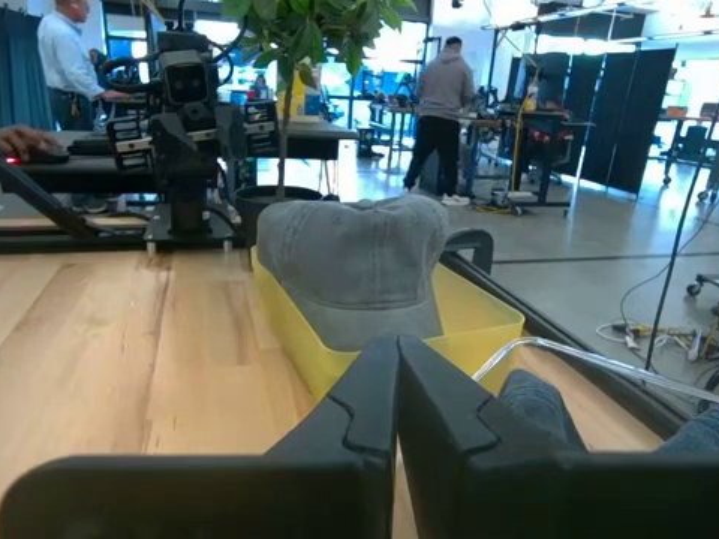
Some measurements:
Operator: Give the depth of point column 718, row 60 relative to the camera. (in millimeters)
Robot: 4212 millimeters.
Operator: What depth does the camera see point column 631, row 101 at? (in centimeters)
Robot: 461.4 centimeters.
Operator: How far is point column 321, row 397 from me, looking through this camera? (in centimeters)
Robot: 38.1 centimeters.
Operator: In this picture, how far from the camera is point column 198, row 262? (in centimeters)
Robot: 65.1 centimeters.
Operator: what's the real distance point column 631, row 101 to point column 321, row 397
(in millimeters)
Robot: 5253 millimeters.
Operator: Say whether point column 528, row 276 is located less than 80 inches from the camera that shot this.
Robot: No.
